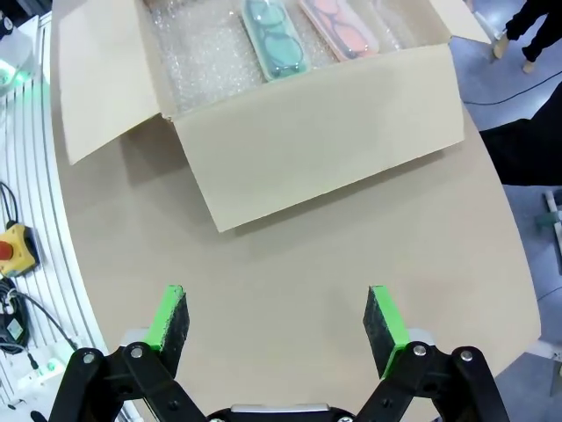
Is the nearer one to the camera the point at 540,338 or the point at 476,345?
the point at 476,345

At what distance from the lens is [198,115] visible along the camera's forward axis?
28.7cm

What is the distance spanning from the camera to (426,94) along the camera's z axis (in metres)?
0.333

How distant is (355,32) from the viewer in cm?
39.0

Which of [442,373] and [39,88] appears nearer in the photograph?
[442,373]

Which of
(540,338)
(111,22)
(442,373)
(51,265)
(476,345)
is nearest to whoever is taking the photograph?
(442,373)

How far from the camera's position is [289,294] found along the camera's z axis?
1.196 feet

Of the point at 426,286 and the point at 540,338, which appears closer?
the point at 426,286

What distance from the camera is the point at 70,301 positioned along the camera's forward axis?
19.05 inches

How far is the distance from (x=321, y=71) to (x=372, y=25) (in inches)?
8.39

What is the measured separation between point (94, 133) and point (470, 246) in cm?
48.6

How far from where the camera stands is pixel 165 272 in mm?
360

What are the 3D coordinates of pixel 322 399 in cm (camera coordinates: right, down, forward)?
(5.1, 22.7, 34.8)

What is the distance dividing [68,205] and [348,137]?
0.371m

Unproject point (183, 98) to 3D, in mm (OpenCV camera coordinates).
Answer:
(-128, -154, 377)

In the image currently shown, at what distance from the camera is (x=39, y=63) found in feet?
1.701

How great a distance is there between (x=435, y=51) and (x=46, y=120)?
723 millimetres

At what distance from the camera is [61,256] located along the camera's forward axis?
493 mm

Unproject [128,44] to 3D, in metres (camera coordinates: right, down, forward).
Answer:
(-0.171, -0.192, 0.287)

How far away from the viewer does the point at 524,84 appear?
4.760 feet

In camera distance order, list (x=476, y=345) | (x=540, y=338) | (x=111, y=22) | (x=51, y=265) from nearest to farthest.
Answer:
(x=111, y=22) → (x=476, y=345) → (x=51, y=265) → (x=540, y=338)

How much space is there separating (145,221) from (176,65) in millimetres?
216

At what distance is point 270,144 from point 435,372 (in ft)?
0.877
